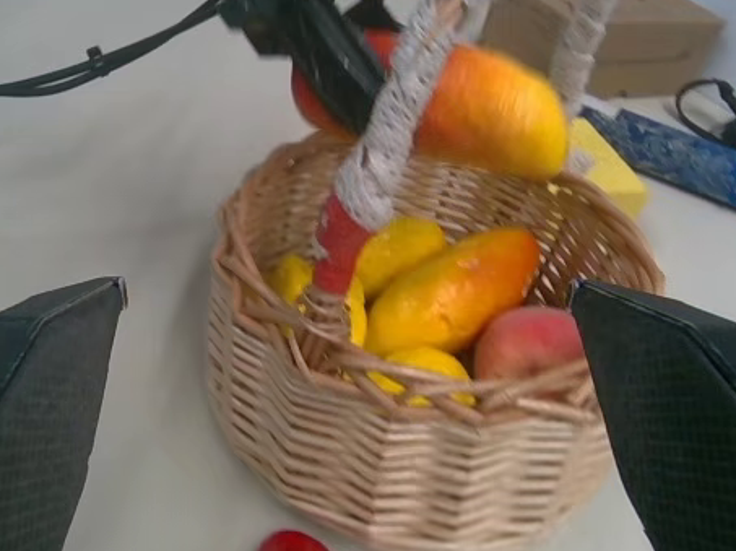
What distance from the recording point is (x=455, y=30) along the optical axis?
164 mm

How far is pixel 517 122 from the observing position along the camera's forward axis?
0.211 meters

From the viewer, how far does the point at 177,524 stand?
0.836 ft

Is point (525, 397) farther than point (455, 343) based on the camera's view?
No

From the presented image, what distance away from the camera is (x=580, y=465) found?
0.239m

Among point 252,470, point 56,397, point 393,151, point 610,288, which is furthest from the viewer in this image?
point 252,470

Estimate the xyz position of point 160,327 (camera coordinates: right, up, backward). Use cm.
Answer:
(-10.9, -2.7, -32.7)

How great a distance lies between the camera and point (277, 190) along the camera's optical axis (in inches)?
11.71

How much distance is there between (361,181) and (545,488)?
5.36 inches

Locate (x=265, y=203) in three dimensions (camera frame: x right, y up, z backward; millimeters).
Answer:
(-47, 33, -289)

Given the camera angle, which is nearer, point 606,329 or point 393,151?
point 606,329

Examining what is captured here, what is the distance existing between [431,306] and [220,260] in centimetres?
10.7

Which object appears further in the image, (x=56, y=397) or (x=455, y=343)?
(x=455, y=343)

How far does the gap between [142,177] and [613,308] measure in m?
0.380

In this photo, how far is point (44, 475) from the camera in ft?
0.223

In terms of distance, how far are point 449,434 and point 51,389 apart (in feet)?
0.533

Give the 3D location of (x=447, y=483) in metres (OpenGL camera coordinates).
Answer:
(0.027, -0.072, -0.230)

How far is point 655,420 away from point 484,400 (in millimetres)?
134

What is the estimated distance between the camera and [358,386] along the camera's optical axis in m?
0.209

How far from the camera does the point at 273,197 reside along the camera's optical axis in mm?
295

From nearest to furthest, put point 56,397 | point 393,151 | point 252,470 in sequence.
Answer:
point 56,397 → point 393,151 → point 252,470

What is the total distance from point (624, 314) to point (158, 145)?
16.16 inches

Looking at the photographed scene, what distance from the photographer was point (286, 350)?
0.700 feet
